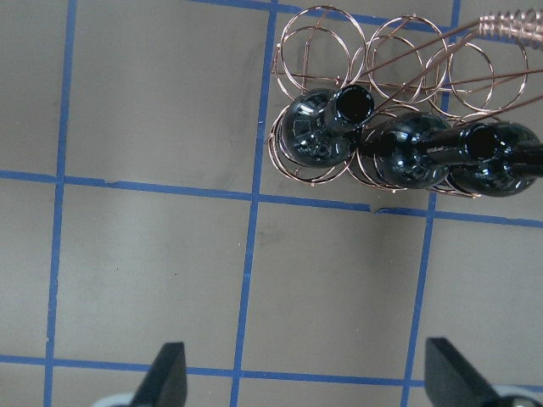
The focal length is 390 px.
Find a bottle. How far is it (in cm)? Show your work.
Location: (314, 119)
Opposite edges: (288, 106), (360, 138)
Apparent span = √((360 - 288)² + (138 - 106)²) = 79 px
Physical span ≈ 7.1 cm
Depth = focal length · physical span / apparent span = 390 · 7.1 / 79 = 35.1 cm
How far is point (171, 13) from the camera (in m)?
0.480
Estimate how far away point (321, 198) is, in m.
0.515
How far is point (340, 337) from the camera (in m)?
0.534
